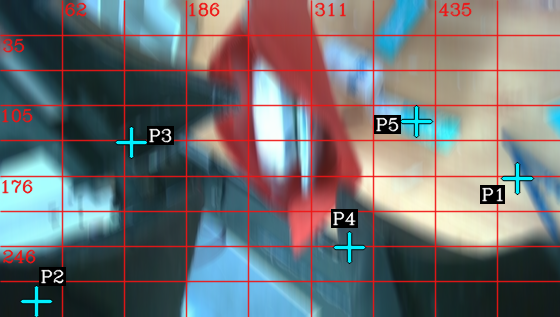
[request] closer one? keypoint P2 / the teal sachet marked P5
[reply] keypoint P2
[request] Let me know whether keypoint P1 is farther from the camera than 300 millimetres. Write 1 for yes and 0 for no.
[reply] 0
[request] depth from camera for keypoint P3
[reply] 156 millimetres
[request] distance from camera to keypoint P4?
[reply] 110 millimetres
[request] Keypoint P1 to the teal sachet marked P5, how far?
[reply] 87 millimetres
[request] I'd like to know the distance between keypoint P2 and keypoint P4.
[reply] 94 millimetres
